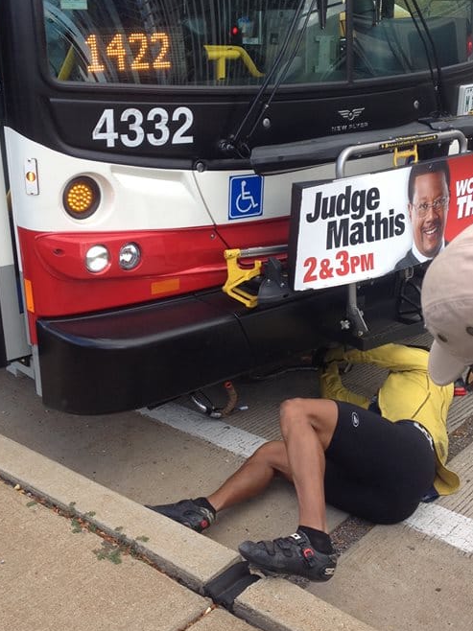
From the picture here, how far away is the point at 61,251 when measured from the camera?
11.0 feet

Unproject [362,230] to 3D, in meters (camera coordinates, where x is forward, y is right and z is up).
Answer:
(3.82, 0.57, 0.38)

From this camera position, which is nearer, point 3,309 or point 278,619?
point 278,619

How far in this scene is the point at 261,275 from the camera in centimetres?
380

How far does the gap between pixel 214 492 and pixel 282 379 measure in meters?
1.37

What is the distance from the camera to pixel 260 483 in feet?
11.8

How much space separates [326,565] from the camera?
3.02 m

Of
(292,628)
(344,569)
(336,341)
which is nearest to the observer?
(292,628)

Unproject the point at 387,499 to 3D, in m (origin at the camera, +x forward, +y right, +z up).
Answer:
(3.38, 0.60, -0.73)

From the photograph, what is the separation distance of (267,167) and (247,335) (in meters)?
0.74

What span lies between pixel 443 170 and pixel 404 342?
1.41 metres

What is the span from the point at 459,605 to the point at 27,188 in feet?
7.32

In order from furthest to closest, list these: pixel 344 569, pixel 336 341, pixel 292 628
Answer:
pixel 336 341 > pixel 344 569 > pixel 292 628

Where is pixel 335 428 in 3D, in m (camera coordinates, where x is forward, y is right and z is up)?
(3.37, 0.39, -0.45)

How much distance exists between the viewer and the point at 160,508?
3.43m

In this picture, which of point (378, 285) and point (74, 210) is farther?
point (378, 285)

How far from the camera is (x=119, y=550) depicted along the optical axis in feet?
10.1

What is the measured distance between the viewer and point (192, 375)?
11.7ft

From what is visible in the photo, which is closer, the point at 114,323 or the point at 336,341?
the point at 114,323

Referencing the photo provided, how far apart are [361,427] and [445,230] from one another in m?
1.33

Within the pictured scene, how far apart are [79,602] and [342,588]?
964mm

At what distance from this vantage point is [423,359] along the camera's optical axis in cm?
384

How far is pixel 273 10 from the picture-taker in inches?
146
